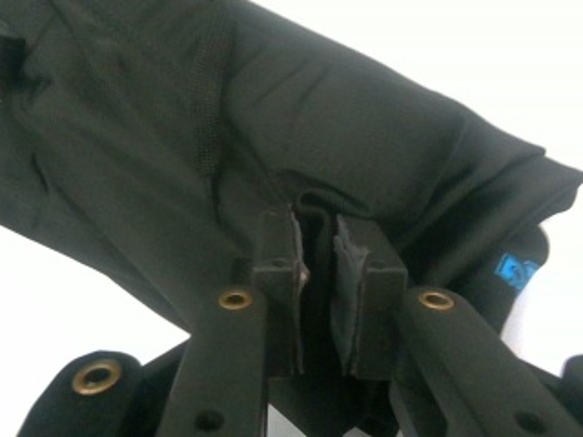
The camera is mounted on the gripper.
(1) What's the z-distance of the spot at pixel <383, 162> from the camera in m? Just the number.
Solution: 0.118
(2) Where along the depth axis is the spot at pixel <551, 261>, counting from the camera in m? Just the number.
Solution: 0.141
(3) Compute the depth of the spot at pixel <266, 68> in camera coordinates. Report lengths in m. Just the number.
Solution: 0.146
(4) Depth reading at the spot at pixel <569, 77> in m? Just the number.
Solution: 0.186
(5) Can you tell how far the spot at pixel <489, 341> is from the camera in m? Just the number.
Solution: 0.062
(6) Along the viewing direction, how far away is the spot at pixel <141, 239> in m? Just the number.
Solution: 0.128
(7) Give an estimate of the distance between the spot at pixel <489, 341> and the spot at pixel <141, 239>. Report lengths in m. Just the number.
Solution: 0.104
